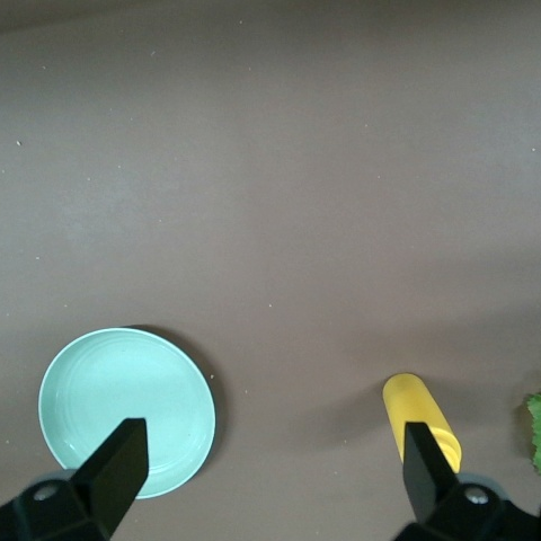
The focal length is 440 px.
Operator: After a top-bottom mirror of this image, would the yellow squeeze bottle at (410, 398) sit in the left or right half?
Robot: right
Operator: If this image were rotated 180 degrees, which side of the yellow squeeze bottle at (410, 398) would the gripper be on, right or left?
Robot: right
